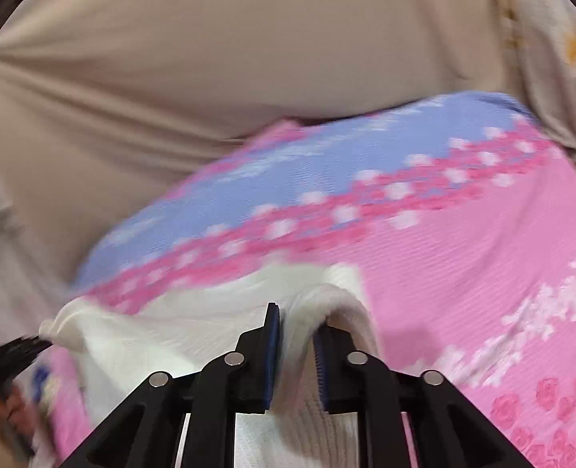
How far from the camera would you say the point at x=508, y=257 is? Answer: 20.3 cm
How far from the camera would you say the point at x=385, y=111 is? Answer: 47.0 cm
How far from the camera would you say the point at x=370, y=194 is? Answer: 35.4 cm
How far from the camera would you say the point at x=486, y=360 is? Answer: 15.3 cm
